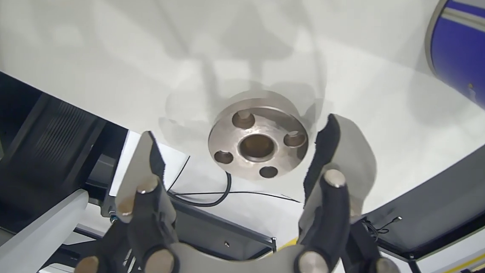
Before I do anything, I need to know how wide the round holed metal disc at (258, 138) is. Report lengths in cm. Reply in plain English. The true width of the round holed metal disc at (258, 138) is 5.6 centimetres.
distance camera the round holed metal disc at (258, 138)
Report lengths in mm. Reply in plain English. The round holed metal disc at (258, 138) sits 115 millimetres from the camera.
